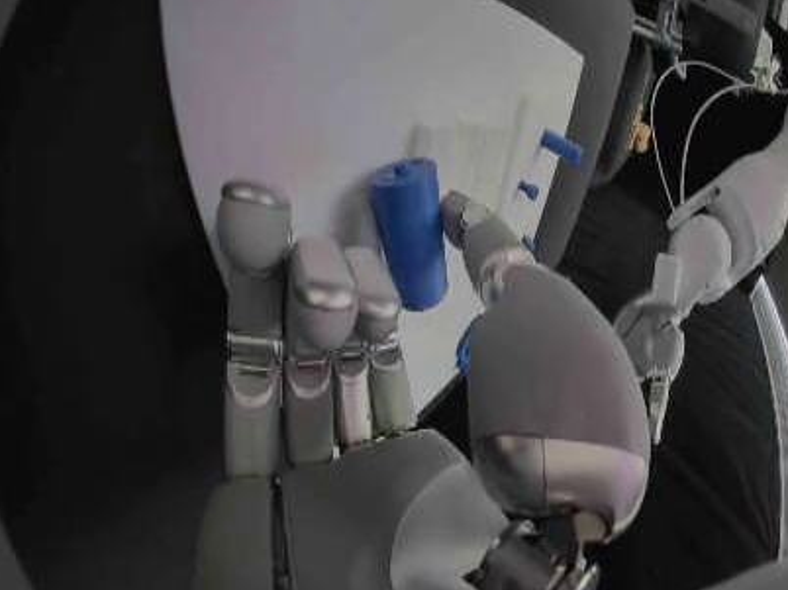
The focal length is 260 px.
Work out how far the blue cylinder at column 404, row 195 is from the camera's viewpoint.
Roughly 5.0 in.
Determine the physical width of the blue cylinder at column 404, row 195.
It's about 1.3 in across.
